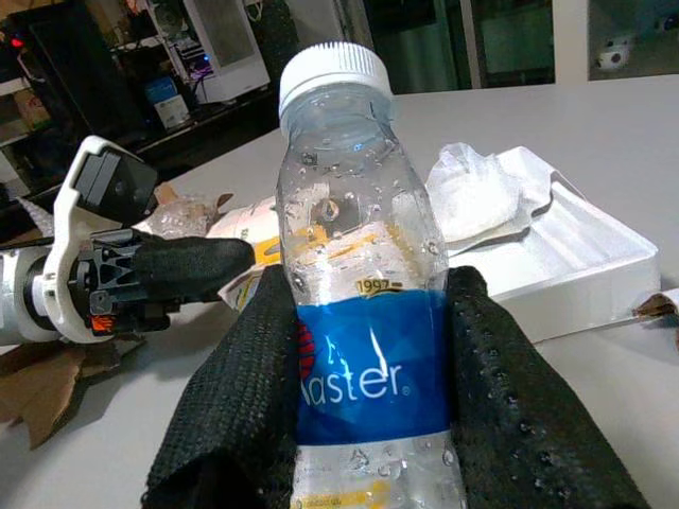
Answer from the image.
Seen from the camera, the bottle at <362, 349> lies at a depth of 7.2 cm.
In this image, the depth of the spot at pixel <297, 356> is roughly 7.6 cm.
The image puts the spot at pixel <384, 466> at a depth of 7.0 cm.
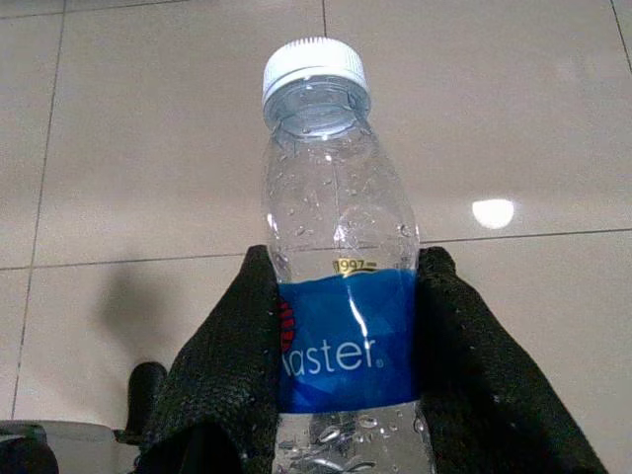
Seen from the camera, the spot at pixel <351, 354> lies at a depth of 7.4 cm.
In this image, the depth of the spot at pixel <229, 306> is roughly 7.2 cm.
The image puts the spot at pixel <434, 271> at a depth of 8.4 cm.
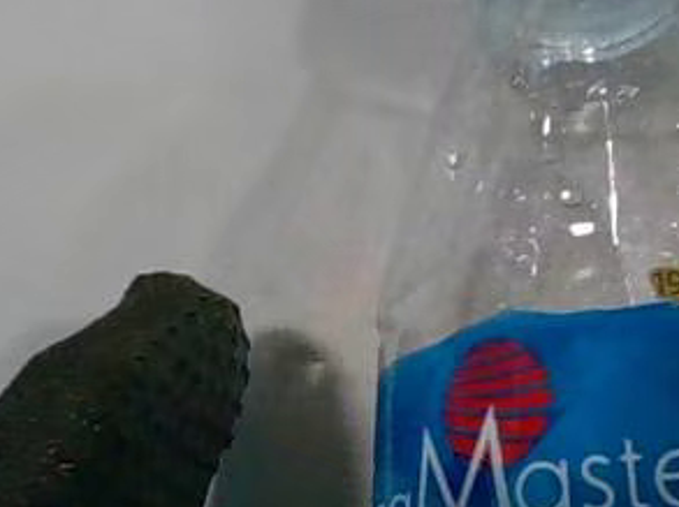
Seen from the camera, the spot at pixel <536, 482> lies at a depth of 8.1 cm.
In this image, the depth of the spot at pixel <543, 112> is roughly 10.4 cm.
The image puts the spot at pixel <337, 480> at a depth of 9.9 cm.
